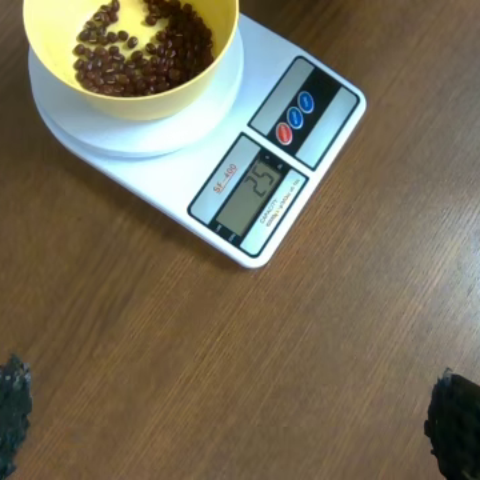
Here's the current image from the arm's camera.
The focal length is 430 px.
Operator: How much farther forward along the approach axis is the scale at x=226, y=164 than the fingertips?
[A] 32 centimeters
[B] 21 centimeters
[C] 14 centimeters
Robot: B
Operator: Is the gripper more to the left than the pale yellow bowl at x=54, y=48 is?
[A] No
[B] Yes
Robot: A
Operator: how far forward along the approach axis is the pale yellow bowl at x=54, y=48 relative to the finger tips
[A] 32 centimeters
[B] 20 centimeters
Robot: B
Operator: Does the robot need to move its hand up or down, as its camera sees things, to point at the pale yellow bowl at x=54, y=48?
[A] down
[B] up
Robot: B
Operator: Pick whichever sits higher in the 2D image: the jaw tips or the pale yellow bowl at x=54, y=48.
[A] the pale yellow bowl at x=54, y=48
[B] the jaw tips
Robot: A
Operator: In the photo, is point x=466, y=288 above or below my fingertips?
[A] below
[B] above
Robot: B
